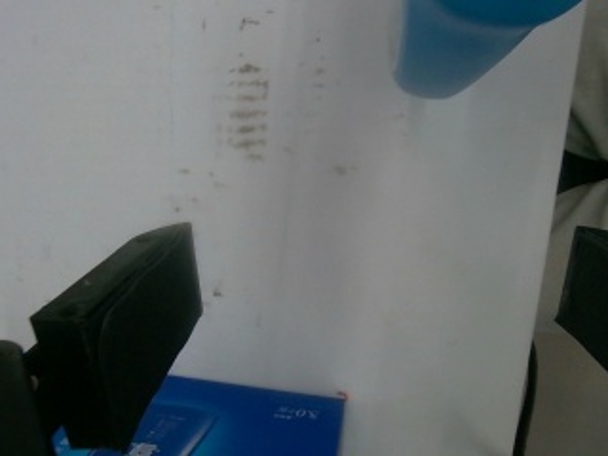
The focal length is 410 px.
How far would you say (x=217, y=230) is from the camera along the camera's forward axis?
0.34 metres

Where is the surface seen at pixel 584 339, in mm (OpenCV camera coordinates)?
(59, 24, 82)

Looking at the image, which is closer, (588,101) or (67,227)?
(67,227)

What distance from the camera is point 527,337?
0.31 meters

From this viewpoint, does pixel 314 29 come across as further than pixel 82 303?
Yes

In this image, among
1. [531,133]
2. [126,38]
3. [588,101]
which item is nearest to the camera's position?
[531,133]

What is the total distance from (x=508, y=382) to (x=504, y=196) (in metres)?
0.15

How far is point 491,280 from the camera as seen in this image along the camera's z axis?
308 mm

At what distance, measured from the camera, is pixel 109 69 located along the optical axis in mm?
334

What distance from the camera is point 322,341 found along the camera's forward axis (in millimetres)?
337

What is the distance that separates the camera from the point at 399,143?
0.30 metres

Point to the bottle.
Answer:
[466, 42]

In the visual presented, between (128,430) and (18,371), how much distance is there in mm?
21

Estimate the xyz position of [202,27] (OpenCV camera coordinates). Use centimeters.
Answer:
(-7.6, -15.2, 31.7)

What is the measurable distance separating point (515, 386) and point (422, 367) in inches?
2.98

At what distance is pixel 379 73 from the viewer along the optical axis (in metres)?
0.30

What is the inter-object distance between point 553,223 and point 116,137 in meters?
0.44

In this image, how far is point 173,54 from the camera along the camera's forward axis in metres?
0.32
